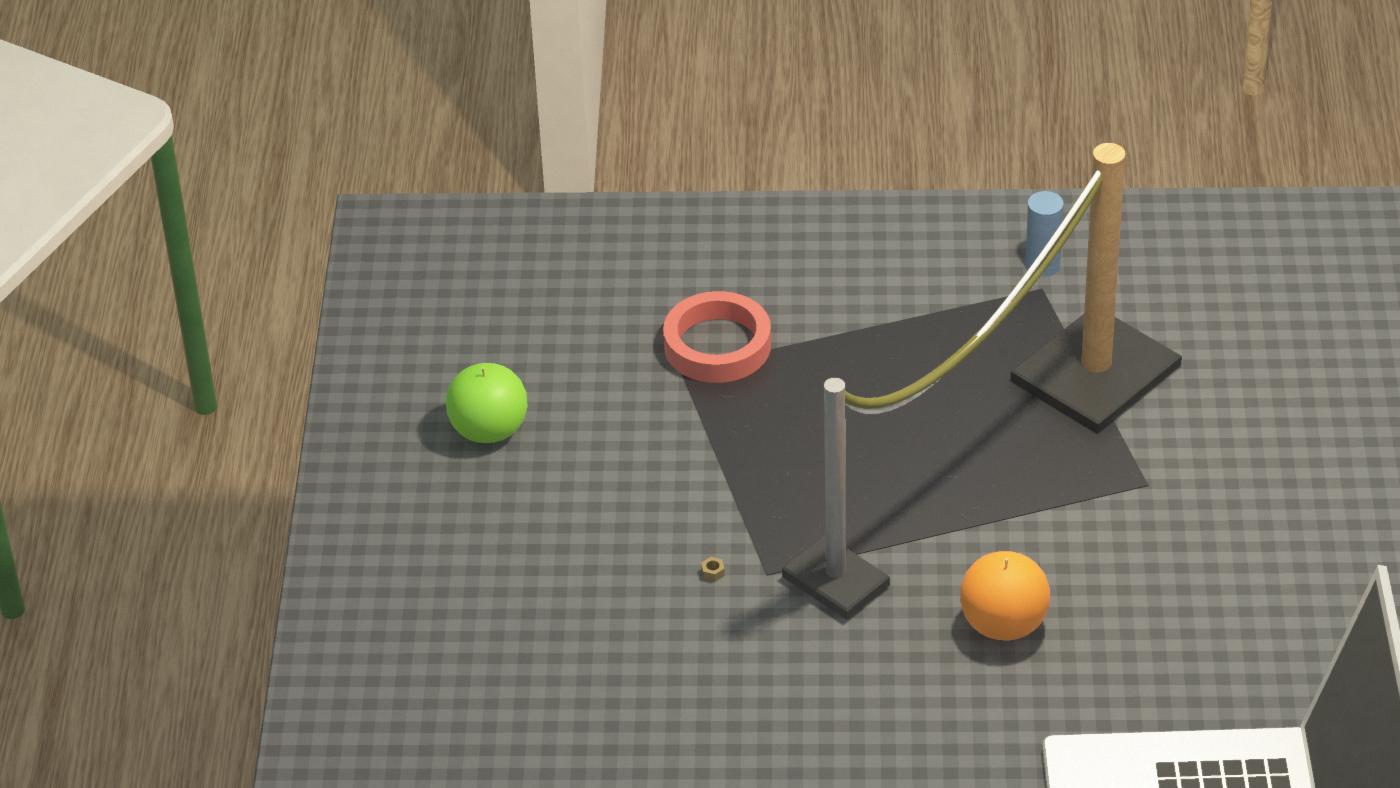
**Question:** what is distance of the cylinder near column 1043, row 227 to the camera
Use a full sentence.
**Answer:** The image puts the cylinder near column 1043, row 227 at a depth of 358cm.

**Question:** distance the cylinder near column 1043, row 227 and the nut near column 713, row 573
Use a full sentence.
**Answer:** distance from the cylinder near column 1043, row 227 to the nut near column 713, row 573 is roughly 51cm

**Question:** Find out if the nut near column 713, row 573 is farther than 150cm from the camera
Write 1 for yes and 0 for no.
**Answer:** 1

**Question:** Please report the distance between the lens and pixel column 1126, row 370. Use a full sentence.
**Answer:** Pixel column 1126, row 370 lies at roughly 350cm from the camera.

**Question:** How far does pixel column 716, row 575 lie from the point of view of this shot? Use a full sentence.
**Answer:** From the look of it, pixel column 716, row 575 is 334cm from the camera.

